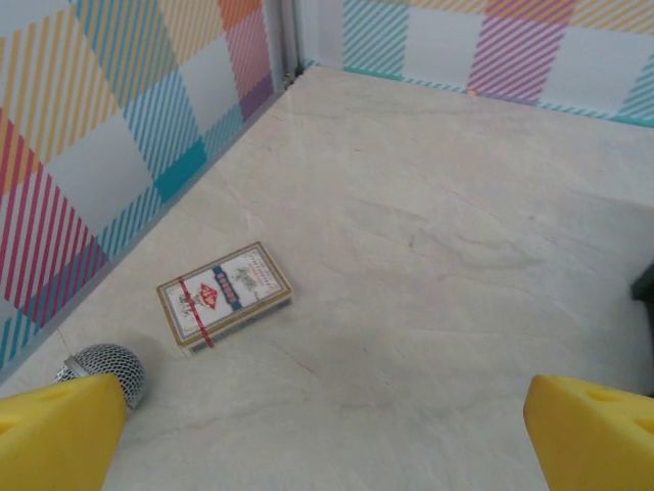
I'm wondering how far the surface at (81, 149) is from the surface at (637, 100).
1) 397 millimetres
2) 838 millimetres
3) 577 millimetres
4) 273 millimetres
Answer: 3)
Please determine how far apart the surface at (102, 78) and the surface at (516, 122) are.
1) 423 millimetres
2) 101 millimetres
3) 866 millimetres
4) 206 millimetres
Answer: 1)
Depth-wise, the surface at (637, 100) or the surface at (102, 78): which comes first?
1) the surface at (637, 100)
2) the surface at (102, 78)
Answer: 2)
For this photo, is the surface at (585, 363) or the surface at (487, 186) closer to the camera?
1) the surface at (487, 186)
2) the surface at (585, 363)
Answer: 2)
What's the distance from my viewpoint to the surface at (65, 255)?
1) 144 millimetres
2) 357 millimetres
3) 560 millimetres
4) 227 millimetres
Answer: 2)
